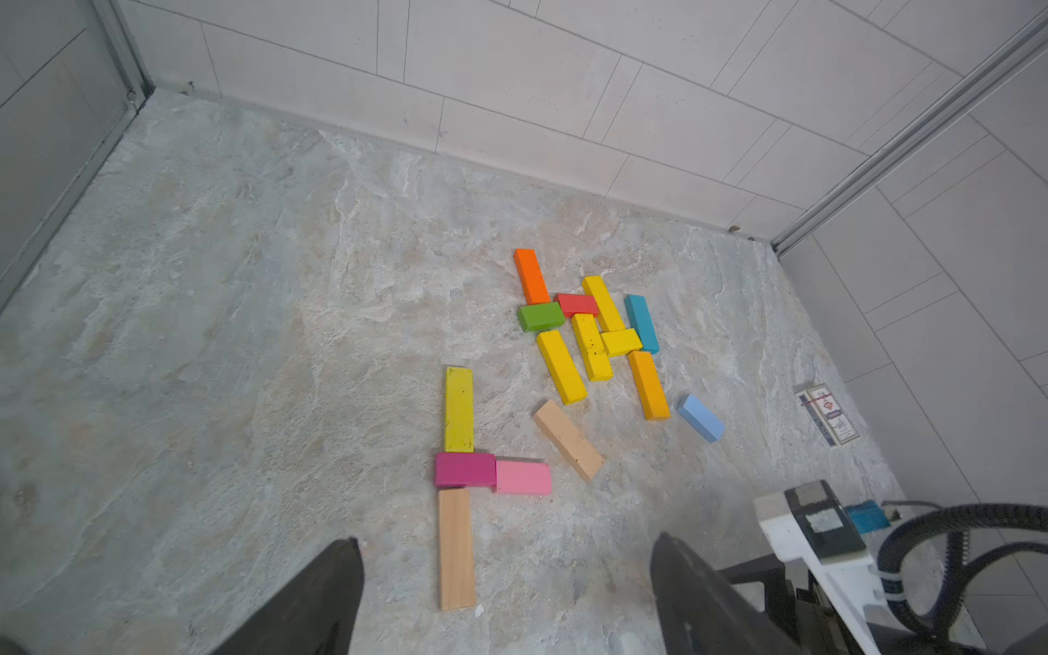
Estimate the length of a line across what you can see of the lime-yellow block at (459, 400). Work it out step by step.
True span: about 8.2 cm
Endpoints: (459, 368), (459, 452)
Apparent span = 452 - 368 = 84 px
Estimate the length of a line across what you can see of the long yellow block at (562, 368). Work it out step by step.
True span: about 8.7 cm
Endpoints: (546, 331), (576, 400)
Apparent span = sqrt((576 - 546)^2 + (400 - 331)^2) = 75 px
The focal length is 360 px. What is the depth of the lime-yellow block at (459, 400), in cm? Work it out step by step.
Distance = focal length * true span / apparent span = 360 * 8.2 / 84 = 35.1 cm
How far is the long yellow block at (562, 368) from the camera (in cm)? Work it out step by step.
Distance = focal length * true span / apparent span = 360 * 8.7 / 75 = 41.8 cm
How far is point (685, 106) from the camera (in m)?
0.558
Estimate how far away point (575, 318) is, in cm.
47.9
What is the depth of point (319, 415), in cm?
34.0
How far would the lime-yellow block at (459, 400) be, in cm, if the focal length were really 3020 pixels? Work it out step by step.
Distance = focal length * true span / apparent span = 3020 * 8.2 / 84 = 294.8 cm
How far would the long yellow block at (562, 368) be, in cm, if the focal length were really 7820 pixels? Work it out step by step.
Distance = focal length * true span / apparent span = 7820 * 8.7 / 75 = 907.1 cm
